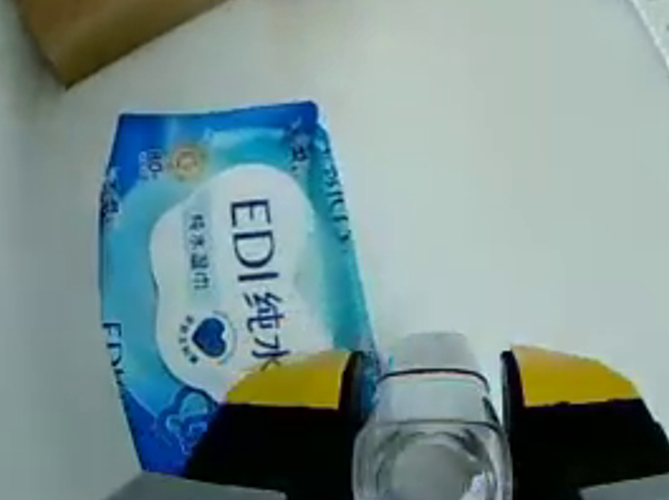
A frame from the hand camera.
1. How far is pixel (258, 354) from me, looking through this camera in centimetres? Just the number.
21.4
2. How far is the blue wipes pack at (225, 281) from me, looking through this camera in centimetres? Just the number.
22.1
3. How far is pixel (286, 405) from me, looking through this camera in centimetres? Just the number.
9.5
